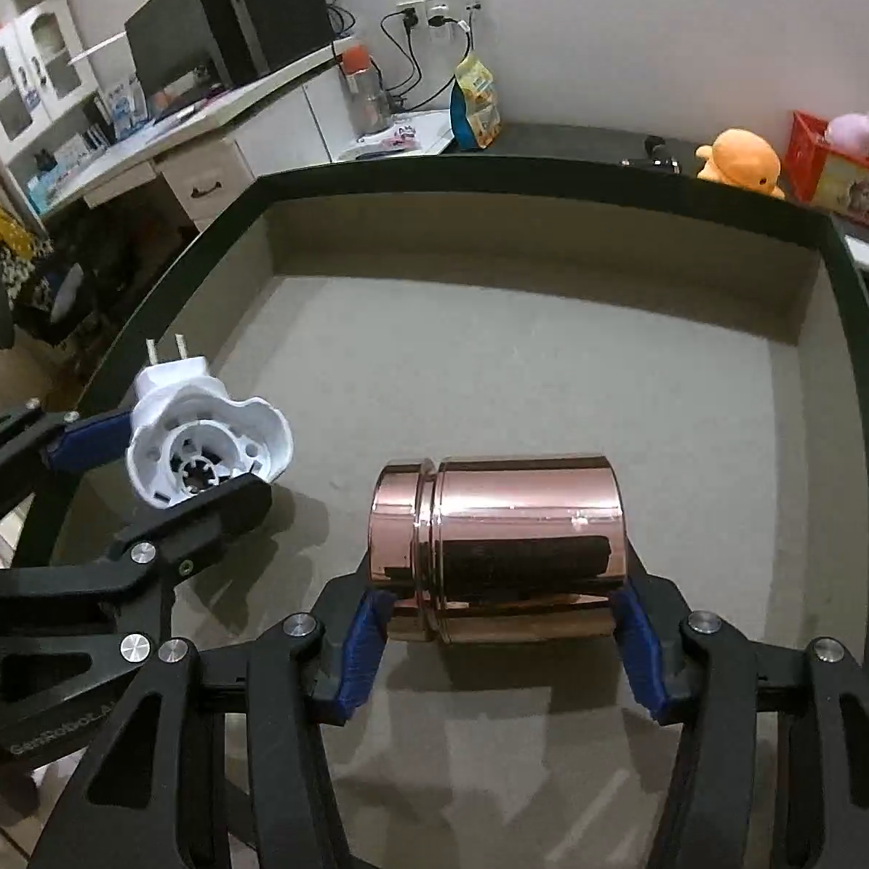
To keep a tool well away from the rose-gold metal canister, on which side of the clutter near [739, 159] should it wait, right or left in the image? Return JSON.
Answer: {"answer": "right"}
In standard image coordinates, where y grows downward, which of the rose-gold metal canister or the clutter has the smaller y value? Return JSON.
Answer: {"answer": "the clutter"}
Which of the rose-gold metal canister or the clutter would come nearer the other if slid leftward in the camera's view? Return JSON.
Answer: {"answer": "the clutter"}
Consider two claims. First: the rose-gold metal canister is farther from the lens than the clutter. Second: the clutter is farther from the lens than the rose-gold metal canister. Which one is correct, the second claim or the first claim? Return JSON.
Answer: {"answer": "the second claim"}
